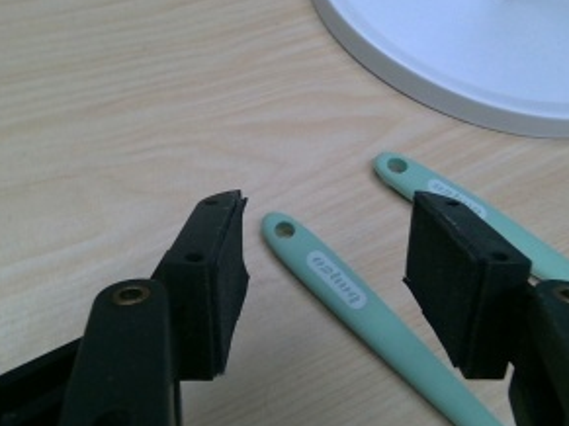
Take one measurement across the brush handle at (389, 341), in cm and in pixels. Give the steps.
True size ≈ 1.3 cm
Edge pixels: (378, 353), (406, 325)
Apparent size = √((406 − 378)² + (353 − 325)²) = 40 px
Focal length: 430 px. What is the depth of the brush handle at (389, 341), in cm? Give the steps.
Distance = focal length × true size ÷ apparent size = 430 × 1.3 ÷ 40 = 14.0 cm
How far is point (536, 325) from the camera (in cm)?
7.0
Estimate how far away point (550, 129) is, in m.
0.191
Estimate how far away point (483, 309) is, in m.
0.077
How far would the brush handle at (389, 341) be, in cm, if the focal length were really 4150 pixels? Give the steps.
Distance = focal length × true size ÷ apparent size = 4150 × 1.3 ÷ 40 = 134.9 cm
